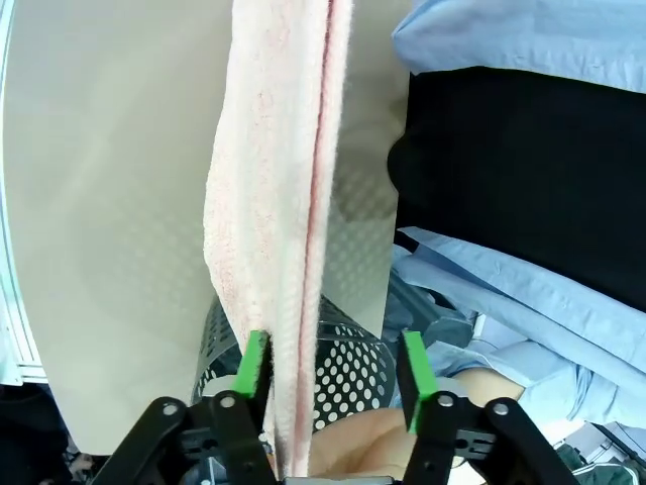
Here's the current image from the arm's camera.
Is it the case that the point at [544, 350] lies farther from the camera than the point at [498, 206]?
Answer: nope
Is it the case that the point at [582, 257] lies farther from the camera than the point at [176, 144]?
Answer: nope
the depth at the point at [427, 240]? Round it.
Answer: approx. 19 inches
